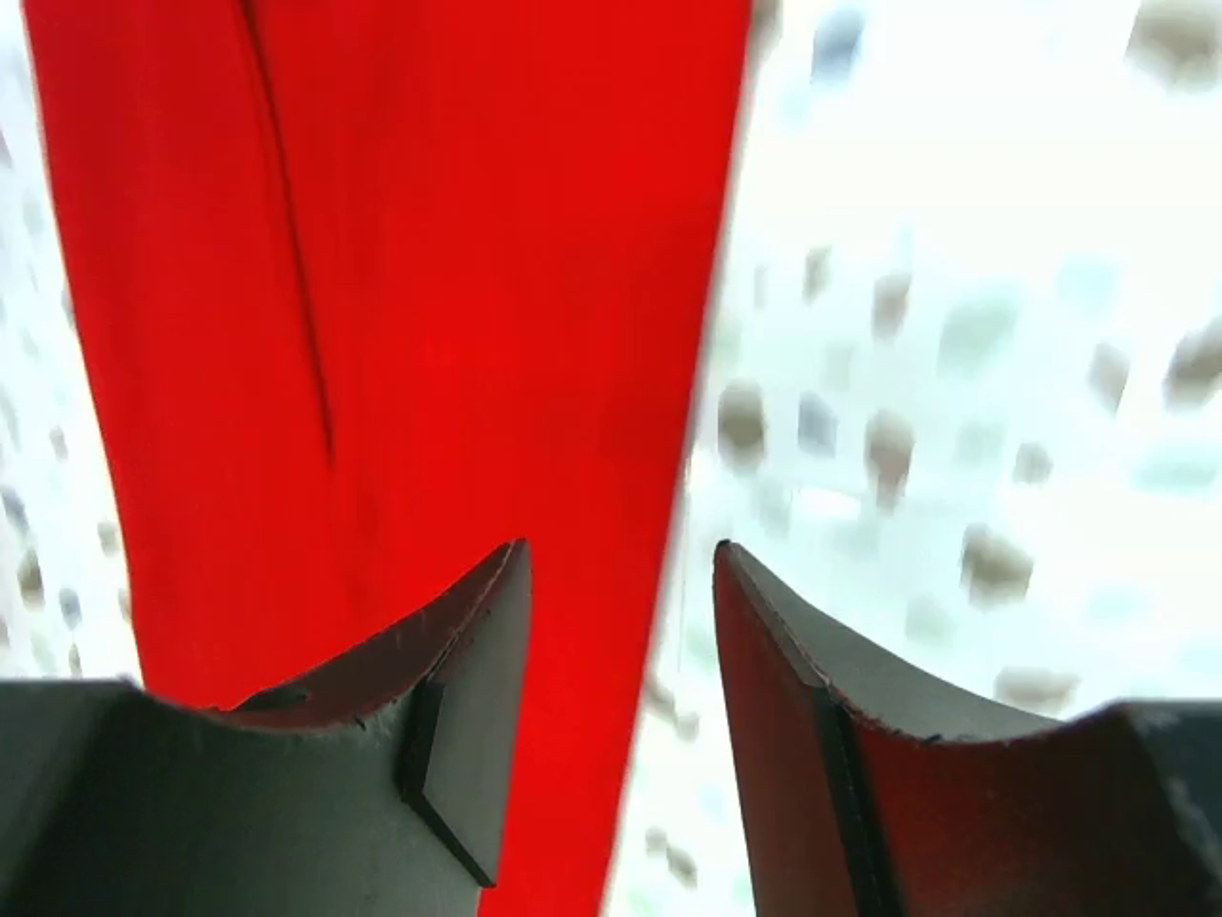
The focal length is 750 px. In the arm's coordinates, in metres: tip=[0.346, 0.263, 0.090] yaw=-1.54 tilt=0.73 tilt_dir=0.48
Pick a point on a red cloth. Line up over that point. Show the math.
Red cloth: pixel (388, 243)
Going straight down, the gripper lands at: (716, 477)
Offset right in the image ≈ -0.101 m
Offset up in the image ≈ 0.066 m
Image right, in the arm's axes = (cos(yaw), sin(yaw)) = (cos(-1.54), sin(-1.54)) = (0.031, -1.000)
Image up, in the arm's axes = (-sin(yaw), cos(yaw)) = (1.000, 0.031)
Move = offset right · image right + offset up · image up = -0.101 · (0.031, -1.000) + 0.066 · (1.000, 0.031) = (0.063, 0.103) m
New position = tip + move = (0.346, 0.263) + (0.063, 0.103) = (0.409, 0.366) m
Length of the move = √(0.063² + 0.103²) = 0.121 m
Lined up before the move (within 0.02 m)? 0.121 ≥ 0.02, so no
